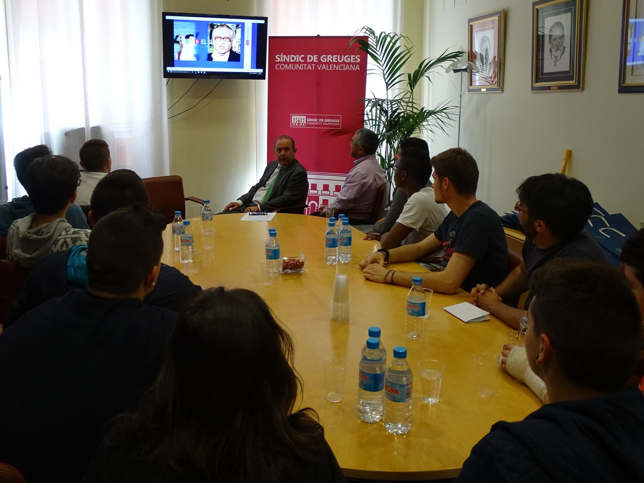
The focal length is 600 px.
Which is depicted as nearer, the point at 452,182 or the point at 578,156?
the point at 452,182

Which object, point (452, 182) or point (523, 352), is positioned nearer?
point (523, 352)

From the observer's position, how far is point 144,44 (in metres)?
6.06

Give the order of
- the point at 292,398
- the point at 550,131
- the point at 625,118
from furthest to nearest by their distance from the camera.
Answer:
the point at 550,131
the point at 625,118
the point at 292,398

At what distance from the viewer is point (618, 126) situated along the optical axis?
3.93 m

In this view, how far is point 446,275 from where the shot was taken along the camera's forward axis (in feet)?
8.72

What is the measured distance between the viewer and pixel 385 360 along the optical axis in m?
1.73

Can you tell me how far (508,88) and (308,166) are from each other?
6.97 ft

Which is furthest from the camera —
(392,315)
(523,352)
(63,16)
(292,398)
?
(63,16)

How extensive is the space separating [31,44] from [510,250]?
4.94 meters

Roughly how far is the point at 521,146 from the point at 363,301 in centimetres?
295

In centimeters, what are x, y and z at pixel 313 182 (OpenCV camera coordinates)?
(-9, -62, 629)

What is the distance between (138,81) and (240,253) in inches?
138

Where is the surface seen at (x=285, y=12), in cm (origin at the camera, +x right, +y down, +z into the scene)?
(-39, -241, 636)

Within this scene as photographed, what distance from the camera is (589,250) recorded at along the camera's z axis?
94.3 inches

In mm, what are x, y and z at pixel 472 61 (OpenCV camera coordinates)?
(1376, -1646, 5590)

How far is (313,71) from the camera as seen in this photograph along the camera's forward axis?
615 cm

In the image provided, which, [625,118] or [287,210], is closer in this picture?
[625,118]

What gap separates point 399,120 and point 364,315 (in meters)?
3.79

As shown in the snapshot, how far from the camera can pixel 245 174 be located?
6.71 m

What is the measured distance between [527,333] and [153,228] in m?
1.02

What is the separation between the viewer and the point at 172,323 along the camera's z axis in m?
1.44

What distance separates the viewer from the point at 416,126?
5797 millimetres
